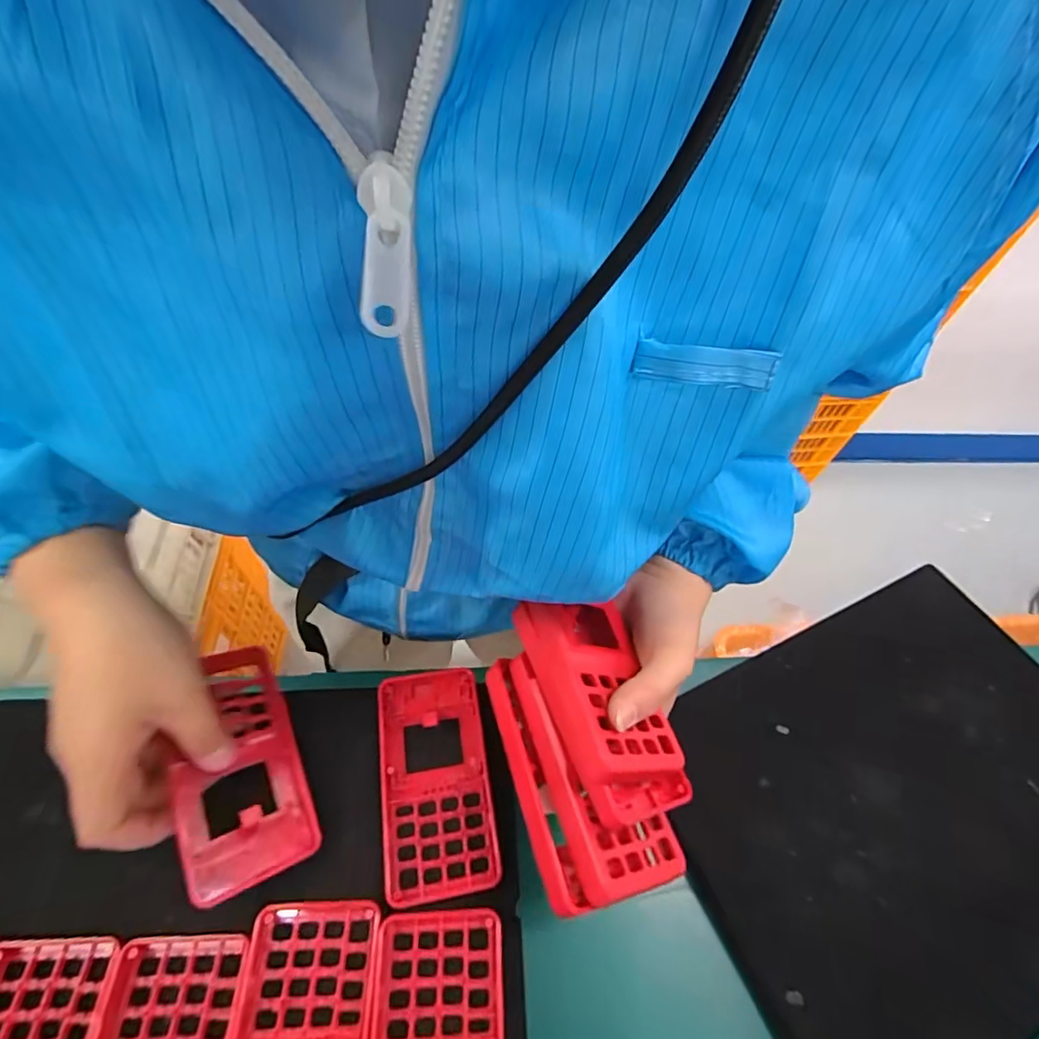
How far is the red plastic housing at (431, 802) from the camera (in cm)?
32.4
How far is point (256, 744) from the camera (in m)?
0.29
